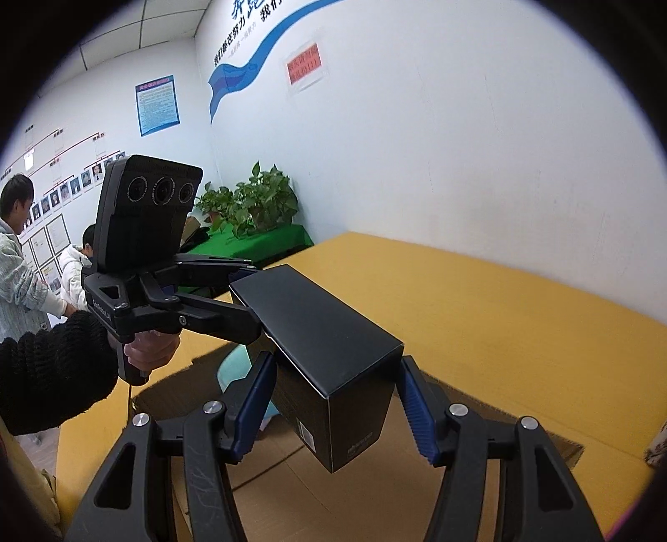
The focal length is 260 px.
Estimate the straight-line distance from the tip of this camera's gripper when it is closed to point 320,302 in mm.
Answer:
30

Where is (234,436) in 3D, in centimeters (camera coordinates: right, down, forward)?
(-3.2, 4.8, 6.8)

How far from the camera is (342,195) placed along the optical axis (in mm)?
951

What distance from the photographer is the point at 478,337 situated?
38.5 cm

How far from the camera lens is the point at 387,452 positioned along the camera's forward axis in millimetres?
249

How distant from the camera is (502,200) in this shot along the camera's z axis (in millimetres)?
494

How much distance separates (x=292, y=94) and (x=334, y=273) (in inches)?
32.87

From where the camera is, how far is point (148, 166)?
0.12 meters

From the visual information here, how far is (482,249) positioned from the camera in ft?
1.97

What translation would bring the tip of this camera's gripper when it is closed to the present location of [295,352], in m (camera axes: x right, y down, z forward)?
(-0.017, -0.009, -0.026)

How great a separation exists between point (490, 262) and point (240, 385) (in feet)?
2.25

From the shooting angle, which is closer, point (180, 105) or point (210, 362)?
point (210, 362)

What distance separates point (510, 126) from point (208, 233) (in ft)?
6.10

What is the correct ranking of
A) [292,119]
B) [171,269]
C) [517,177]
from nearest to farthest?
[171,269], [517,177], [292,119]

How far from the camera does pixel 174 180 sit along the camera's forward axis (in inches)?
5.49

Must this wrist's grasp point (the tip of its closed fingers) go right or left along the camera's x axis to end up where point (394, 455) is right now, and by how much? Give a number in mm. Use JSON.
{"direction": "right", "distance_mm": 68}

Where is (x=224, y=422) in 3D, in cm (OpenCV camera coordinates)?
(-3.7, 4.6, 7.3)

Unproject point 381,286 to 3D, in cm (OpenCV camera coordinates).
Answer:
(10.9, -0.2, 59.3)

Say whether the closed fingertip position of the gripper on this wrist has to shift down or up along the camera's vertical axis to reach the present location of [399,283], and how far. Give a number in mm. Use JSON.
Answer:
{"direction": "up", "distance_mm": 47}

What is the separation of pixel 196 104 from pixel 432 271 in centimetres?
246.2

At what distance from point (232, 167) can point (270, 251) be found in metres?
1.02

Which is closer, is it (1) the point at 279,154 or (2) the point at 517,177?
(2) the point at 517,177

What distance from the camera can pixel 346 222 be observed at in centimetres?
100.6

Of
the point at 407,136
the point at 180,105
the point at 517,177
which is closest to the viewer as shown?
the point at 517,177

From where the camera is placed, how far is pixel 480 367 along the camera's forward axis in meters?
0.33

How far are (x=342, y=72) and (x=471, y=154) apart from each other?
51.9 centimetres
